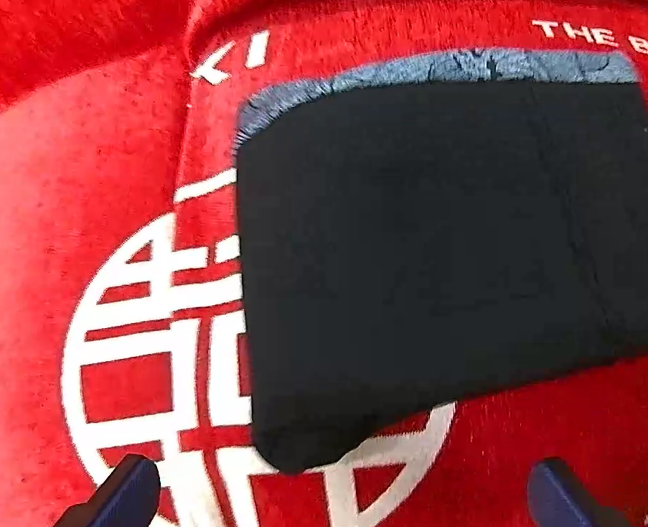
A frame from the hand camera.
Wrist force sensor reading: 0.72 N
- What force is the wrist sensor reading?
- The wrist force sensor reads 0.72 N.
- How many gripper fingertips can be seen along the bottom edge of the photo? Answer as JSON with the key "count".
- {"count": 2}
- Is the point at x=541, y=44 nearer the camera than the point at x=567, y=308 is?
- No
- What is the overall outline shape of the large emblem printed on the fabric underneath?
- A circle
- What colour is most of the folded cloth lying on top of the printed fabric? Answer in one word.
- Black
